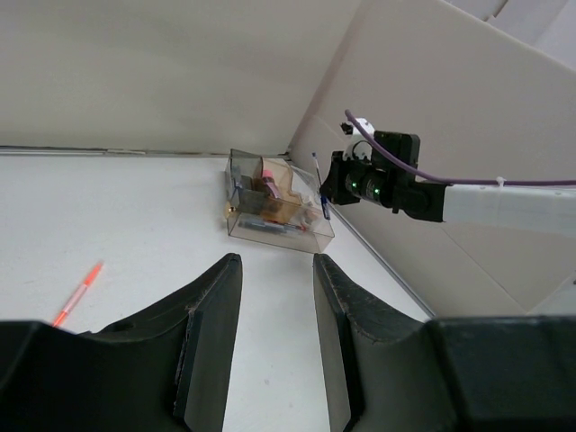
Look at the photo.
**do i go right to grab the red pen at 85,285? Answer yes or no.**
No.

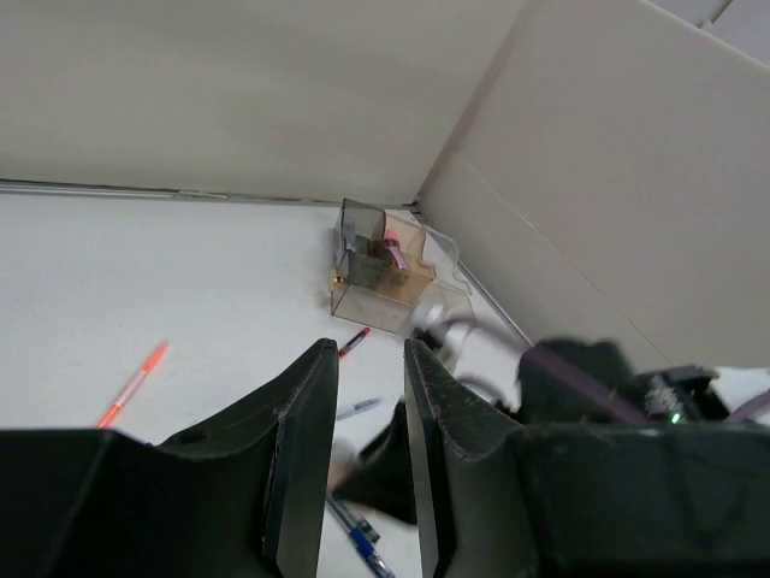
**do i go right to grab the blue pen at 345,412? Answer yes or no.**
No.

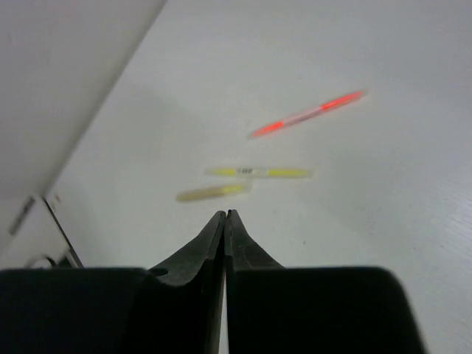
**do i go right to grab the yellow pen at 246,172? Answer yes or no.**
Yes.

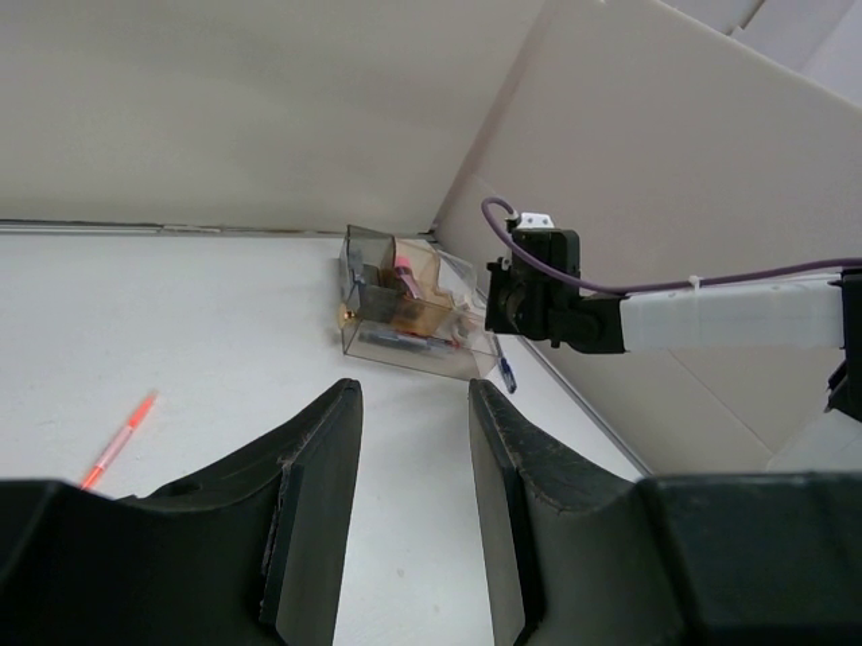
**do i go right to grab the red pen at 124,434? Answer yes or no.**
No.

